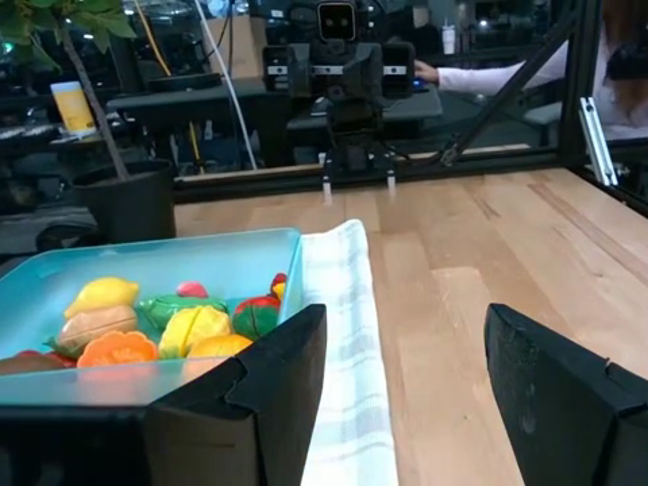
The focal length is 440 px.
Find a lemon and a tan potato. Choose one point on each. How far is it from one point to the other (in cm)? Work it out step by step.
Lemon: pixel (108, 292), depth ≈ 38.0 cm
Tan potato: pixel (89, 324), depth ≈ 36.0 cm
Difference across the image ≈ 2.5 cm
Depth difference = 38.0 − 36.0 = 2.0 cm
Distance = √(difference across the image² + depth difference²) = √(2.5² + 2.0²) = 3.2 cm
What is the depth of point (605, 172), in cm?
64.8
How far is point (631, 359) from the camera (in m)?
0.317
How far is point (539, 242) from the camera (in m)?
0.498
